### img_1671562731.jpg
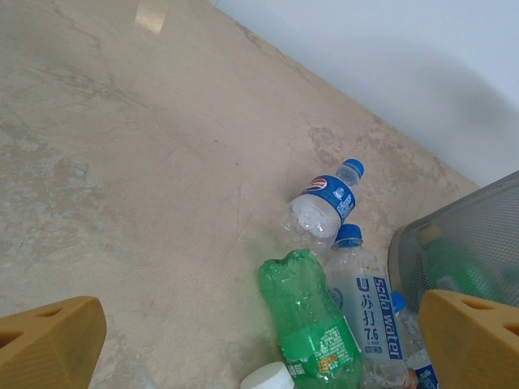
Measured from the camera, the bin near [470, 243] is 34 centimeters away.
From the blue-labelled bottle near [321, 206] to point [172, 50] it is 26 centimeters.
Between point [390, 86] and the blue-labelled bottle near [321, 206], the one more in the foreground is the blue-labelled bottle near [321, 206].
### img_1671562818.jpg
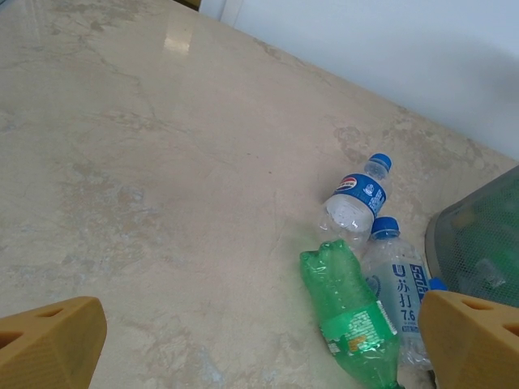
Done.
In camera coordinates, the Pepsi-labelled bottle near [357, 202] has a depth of 35 centimeters.
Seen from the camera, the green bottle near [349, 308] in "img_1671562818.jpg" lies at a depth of 28 centimeters.
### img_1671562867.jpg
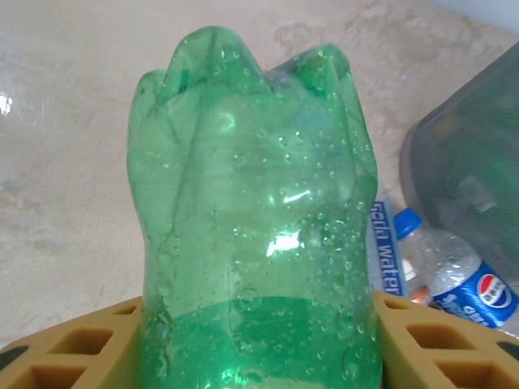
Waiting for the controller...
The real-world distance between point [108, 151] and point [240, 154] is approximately 23 centimeters.
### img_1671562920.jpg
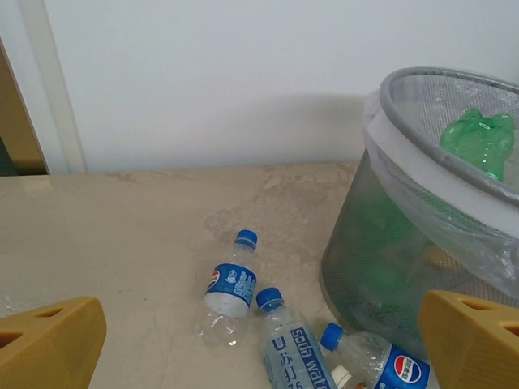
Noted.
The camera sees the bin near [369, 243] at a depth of 34 centimeters.
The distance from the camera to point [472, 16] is 56 centimeters.
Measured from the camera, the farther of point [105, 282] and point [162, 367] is point [105, 282].
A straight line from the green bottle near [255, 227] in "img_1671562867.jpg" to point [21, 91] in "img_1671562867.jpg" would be 29 centimeters long.
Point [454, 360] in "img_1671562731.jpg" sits 8 centimeters from the camera.
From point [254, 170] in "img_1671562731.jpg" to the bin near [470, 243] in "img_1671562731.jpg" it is 25 centimeters.
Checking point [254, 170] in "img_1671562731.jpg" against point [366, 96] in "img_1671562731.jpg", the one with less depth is point [254, 170] in "img_1671562731.jpg".
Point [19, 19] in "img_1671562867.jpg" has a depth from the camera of 28 centimeters.
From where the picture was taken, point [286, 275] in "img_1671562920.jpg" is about 47 centimeters away.
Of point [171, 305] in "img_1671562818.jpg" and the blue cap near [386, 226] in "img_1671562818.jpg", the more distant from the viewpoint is the blue cap near [386, 226] in "img_1671562818.jpg".
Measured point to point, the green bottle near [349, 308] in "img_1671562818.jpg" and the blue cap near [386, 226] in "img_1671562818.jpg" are 14 centimeters apart.
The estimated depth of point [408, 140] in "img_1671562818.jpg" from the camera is 55 centimeters.
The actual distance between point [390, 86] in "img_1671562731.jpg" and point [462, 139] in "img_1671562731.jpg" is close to 20 centimeters.
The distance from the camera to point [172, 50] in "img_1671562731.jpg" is 39 centimeters.
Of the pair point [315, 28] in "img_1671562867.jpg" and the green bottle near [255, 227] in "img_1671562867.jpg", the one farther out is point [315, 28] in "img_1671562867.jpg".
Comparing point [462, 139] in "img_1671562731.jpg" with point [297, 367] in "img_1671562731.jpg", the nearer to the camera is point [297, 367] in "img_1671562731.jpg".
